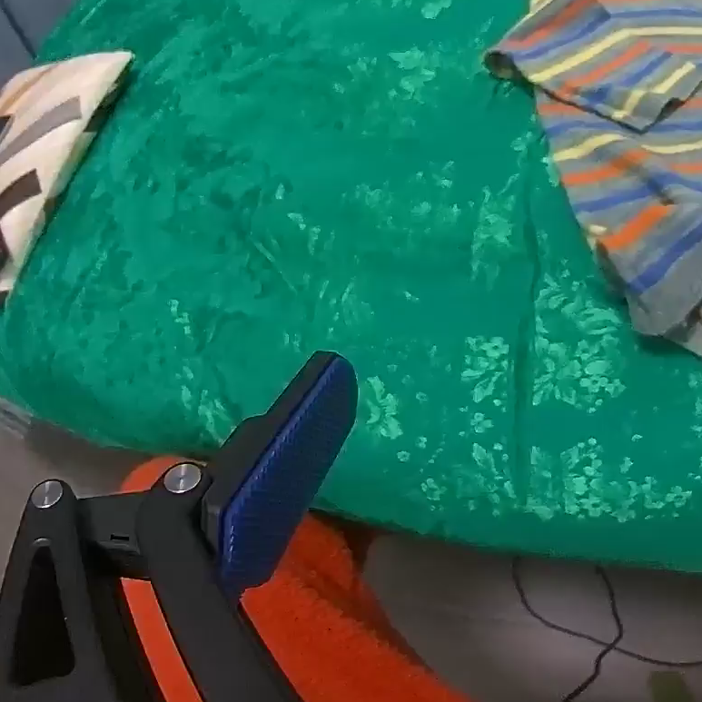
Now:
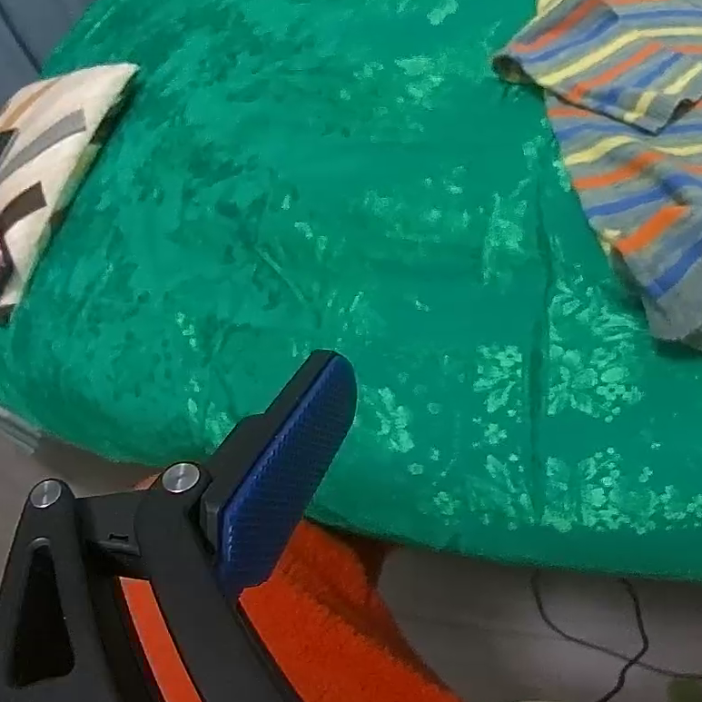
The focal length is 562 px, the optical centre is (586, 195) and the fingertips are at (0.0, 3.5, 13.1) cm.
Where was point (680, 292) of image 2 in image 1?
[662, 289]
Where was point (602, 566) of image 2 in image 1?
[583, 553]
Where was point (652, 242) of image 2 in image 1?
[636, 240]
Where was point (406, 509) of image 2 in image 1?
[393, 496]
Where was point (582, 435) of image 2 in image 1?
[565, 425]
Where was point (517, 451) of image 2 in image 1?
[502, 440]
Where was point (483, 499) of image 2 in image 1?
[469, 486]
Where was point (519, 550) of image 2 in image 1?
[502, 537]
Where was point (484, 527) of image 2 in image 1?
[469, 513]
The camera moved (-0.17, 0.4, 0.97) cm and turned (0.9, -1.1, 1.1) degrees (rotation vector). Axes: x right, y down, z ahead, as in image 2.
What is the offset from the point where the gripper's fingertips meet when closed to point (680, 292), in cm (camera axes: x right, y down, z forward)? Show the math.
Same point in image 1: (662, 289)
Lens distortion: small
Corrected for the turn = (662, 289) rotated by (-0.9, 1.1, -1.1) degrees = (675, 297)
Parallax in x = 675 − 680 = -5 px, too small to triangulate
Estimated depth ≈ 33.6 cm
Right of the camera ≈ 5.8 cm
Down from the camera ≈ 5.9 cm
From the fingertips = (right, down, depth) − fingertips = (5.8, 5.9, 33.6) − (0.0, 3.5, 13.1) = (5.8, 2.4, 20.5) cm
Between the fingers? no
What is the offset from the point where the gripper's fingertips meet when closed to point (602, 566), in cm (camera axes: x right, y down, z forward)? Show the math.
Same point in image 1: (583, 553)
Lens distortion: too large to triangulate
Estimated depth ≈ 28.6 cm
Right of the camera ≈ 1.0 cm
Down from the camera ≈ 22.4 cm
From the fingertips = (right, down, depth) − fingertips = (1.0, 22.4, 28.6) − (0.0, 3.5, 13.1) = (1.0, 18.9, 15.5) cm
Between the fingers? no
